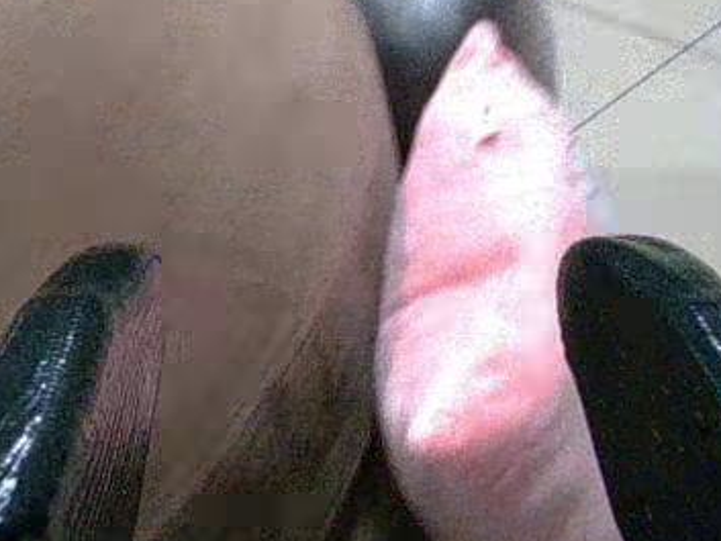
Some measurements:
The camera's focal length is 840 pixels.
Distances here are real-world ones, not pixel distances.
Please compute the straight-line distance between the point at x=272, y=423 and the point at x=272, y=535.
6.8 centimeters
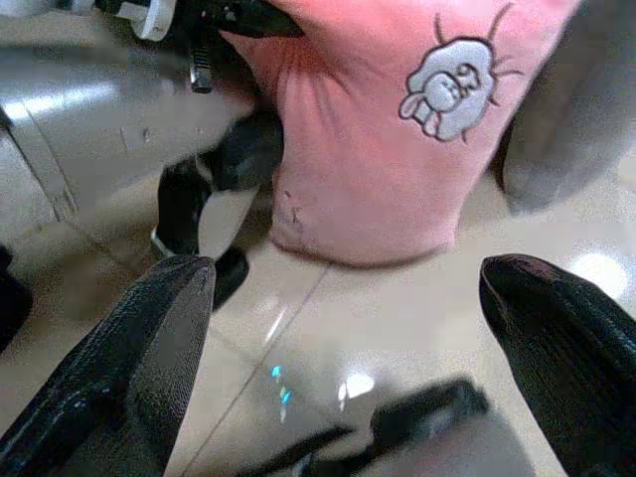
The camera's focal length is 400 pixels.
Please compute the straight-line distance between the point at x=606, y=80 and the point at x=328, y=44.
31.0 centimeters
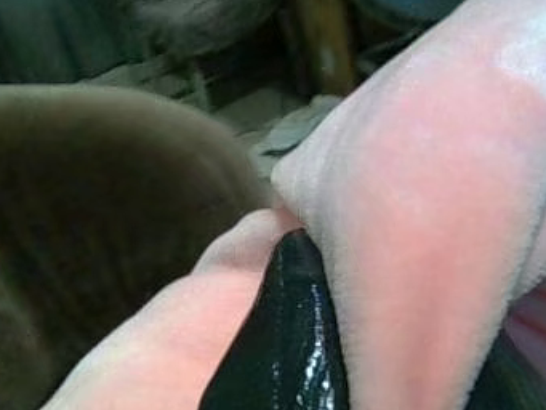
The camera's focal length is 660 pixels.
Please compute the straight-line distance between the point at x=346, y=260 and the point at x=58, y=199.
72.3 centimeters
